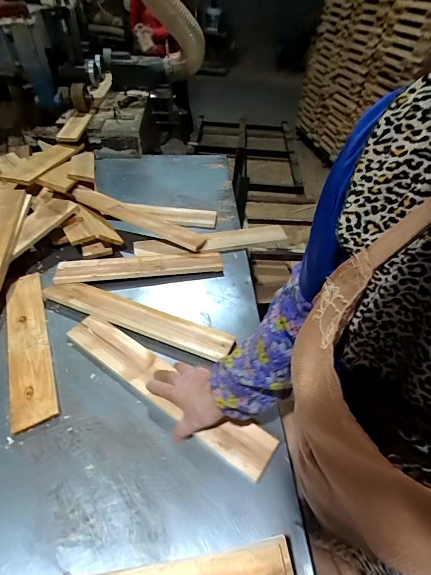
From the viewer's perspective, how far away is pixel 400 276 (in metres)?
0.21

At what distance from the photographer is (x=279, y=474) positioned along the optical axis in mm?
532

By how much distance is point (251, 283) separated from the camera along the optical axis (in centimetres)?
83.4

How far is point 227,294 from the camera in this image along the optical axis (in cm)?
81.5

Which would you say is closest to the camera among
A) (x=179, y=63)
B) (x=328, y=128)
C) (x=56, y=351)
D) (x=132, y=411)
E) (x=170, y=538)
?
(x=170, y=538)

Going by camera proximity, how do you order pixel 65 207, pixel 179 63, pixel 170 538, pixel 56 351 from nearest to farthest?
pixel 170 538
pixel 56 351
pixel 65 207
pixel 179 63

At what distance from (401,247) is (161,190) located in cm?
103.4

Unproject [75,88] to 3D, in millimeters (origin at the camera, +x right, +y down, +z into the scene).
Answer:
(-560, -792, 1254)

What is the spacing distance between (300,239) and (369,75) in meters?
1.01

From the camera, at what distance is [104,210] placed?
93.4 centimetres

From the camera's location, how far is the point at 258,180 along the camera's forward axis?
2.31 m

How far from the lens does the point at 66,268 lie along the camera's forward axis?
2.646 feet

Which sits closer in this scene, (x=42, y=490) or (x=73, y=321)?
(x=42, y=490)

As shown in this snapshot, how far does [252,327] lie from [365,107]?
5.964 ft

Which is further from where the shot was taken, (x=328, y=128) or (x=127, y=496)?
(x=328, y=128)

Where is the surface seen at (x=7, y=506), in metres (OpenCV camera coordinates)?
(-0.322, 0.338, 0.486)

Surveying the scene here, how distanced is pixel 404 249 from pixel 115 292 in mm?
696

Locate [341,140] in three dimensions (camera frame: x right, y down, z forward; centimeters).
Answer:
(86.6, -100.7, 216.1)

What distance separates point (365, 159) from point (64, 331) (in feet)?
2.28

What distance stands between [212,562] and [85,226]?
0.81 metres

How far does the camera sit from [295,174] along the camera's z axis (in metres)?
2.15

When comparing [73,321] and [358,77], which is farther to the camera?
[358,77]

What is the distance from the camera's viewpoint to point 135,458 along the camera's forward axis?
0.54 meters
